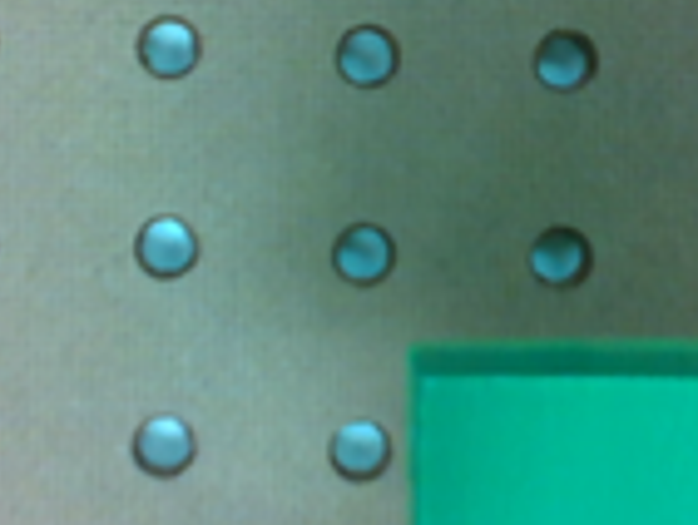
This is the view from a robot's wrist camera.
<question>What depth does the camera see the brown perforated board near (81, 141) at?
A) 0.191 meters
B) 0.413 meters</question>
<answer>A</answer>
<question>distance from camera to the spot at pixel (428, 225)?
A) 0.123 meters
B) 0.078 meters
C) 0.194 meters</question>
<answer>C</answer>
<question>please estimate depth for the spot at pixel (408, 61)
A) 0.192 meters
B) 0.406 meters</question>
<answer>A</answer>
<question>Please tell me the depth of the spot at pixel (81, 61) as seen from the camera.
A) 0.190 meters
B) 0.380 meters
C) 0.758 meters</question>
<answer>A</answer>
